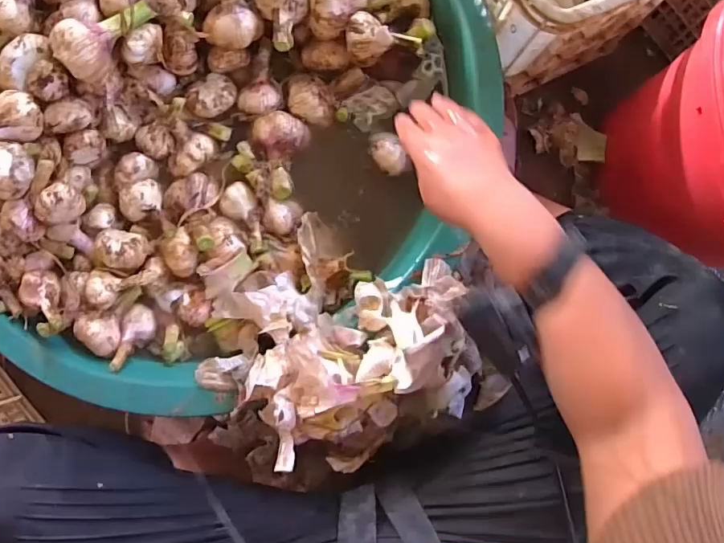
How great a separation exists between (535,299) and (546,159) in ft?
1.544

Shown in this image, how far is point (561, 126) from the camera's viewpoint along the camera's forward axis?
724 millimetres

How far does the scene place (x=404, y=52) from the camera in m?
0.541

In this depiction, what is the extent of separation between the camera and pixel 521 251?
347mm

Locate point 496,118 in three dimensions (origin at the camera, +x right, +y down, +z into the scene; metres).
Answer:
(0.153, -0.154, 0.502)

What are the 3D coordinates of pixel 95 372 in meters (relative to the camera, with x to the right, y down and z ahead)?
(-0.266, 0.112, 0.451)

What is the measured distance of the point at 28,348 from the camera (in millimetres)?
444

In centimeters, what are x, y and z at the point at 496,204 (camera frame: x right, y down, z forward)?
(10.6, -4.7, 37.1)

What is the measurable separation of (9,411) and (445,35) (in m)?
0.805

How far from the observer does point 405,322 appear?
1.471 ft

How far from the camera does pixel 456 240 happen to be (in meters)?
0.496

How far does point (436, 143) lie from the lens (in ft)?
1.350

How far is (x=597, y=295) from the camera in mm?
327

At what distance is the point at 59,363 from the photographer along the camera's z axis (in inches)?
17.61

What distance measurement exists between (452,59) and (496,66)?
58 mm

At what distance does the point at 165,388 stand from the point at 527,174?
595 millimetres
